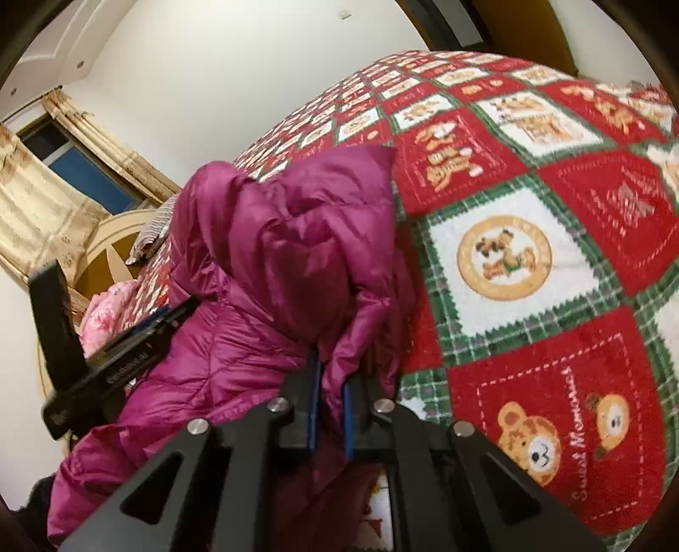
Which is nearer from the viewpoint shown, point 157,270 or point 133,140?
point 157,270

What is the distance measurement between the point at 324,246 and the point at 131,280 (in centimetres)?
136.4

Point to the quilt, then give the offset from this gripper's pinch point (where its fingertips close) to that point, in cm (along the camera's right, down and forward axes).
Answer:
(530, 263), offset (9.4, -4.9, -3.1)

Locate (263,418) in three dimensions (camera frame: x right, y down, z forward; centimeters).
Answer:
(-2.1, 3.9, 6.9)

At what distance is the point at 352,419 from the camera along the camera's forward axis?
7.6cm

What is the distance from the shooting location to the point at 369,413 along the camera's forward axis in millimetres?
77

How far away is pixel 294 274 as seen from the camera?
0.098 m

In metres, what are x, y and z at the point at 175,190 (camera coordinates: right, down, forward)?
(-1.290, -0.807, 1.724)

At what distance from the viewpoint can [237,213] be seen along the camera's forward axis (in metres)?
0.108

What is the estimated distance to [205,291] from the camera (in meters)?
0.147

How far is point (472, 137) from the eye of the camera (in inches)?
6.74

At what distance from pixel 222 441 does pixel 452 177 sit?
20.1 cm

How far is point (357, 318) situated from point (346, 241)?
0.033 meters

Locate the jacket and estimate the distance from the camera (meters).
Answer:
(296, 254), 0.098 meters

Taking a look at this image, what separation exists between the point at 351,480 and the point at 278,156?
1.997ft

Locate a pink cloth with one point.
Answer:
(106, 309)

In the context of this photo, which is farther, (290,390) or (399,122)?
(399,122)

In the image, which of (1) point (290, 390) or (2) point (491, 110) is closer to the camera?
(1) point (290, 390)

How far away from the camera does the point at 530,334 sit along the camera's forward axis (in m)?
0.085

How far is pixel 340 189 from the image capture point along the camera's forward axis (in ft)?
0.409
